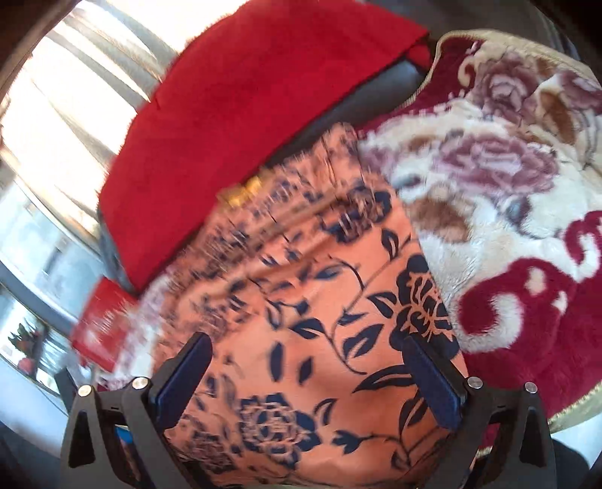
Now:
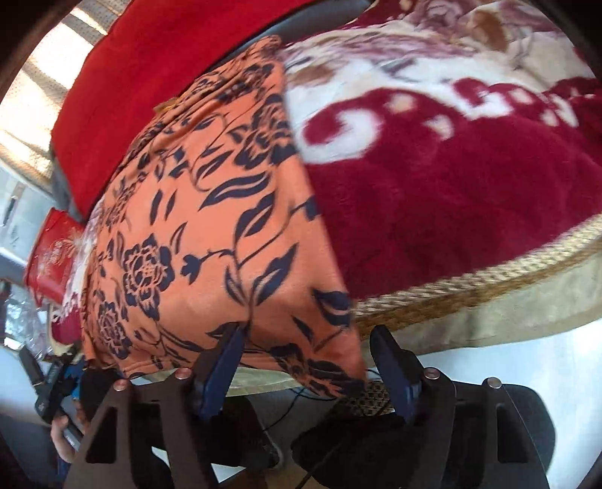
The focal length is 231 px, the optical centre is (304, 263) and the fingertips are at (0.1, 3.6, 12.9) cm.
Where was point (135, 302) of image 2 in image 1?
[260, 451]
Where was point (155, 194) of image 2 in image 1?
[274, 345]
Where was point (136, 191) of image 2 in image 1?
[238, 328]
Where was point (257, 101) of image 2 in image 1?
[393, 256]
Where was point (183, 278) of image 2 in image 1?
[334, 446]
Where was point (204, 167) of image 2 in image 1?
[350, 340]
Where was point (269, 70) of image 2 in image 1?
[386, 202]
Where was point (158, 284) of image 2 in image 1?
[296, 443]
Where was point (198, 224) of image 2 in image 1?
[353, 405]
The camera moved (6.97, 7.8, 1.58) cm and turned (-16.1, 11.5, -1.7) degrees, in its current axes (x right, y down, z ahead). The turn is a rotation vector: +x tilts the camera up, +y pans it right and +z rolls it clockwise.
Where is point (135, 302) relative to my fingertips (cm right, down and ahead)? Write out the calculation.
In image 1: (260, 451)
Lens distortion: too large to triangulate
Depth ≈ 15.9 cm
Right of the camera ≈ -14.6 cm
Down from the camera ≈ 3.4 cm
From the fingertips = (right, down, depth) - fingertips = (-14.6, 3.4, 15.9) - (0.1, 3.6, 12.9) = (-14.7, -0.2, 3.0) cm
Between the fingers? no
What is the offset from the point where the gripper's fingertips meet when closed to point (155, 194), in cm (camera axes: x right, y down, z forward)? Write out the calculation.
In image 1: (274, 345)
Lens distortion: too large to triangulate
Depth ≈ 16.8 cm
Right of the camera ≈ -13.2 cm
Down from the camera ≈ -6.2 cm
From the fingertips = (right, down, depth) - fingertips = (-13.2, -6.2, 16.8) - (0.1, 3.6, 12.9) = (-13.3, -9.8, 3.9) cm
Between the fingers? no
